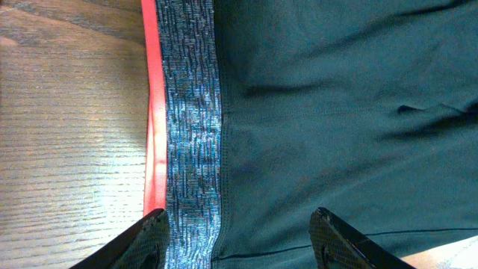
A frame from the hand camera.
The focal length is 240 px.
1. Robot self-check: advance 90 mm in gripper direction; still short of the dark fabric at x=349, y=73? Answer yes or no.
Yes
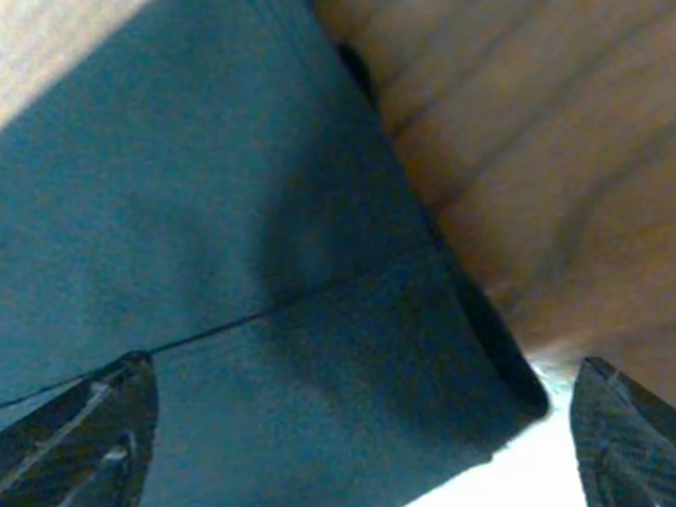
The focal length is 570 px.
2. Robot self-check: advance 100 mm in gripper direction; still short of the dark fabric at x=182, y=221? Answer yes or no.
No
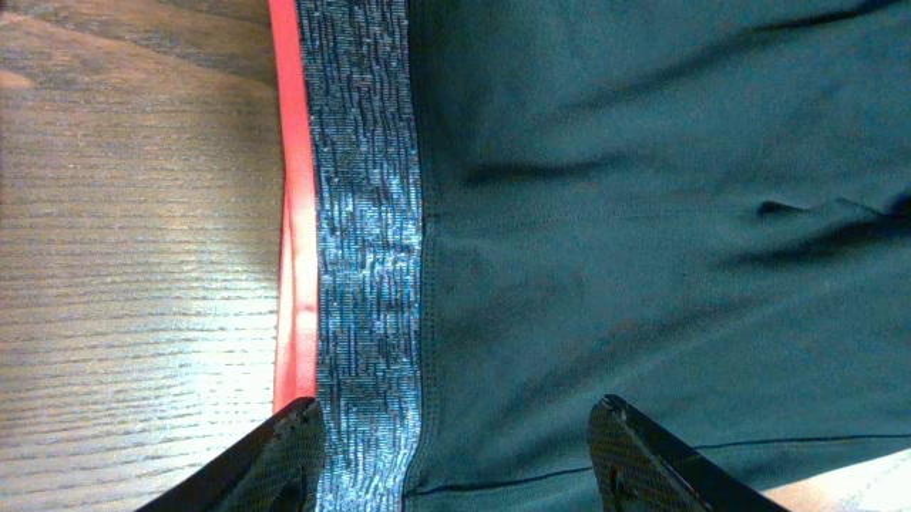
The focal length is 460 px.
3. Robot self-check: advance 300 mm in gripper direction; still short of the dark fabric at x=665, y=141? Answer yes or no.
No
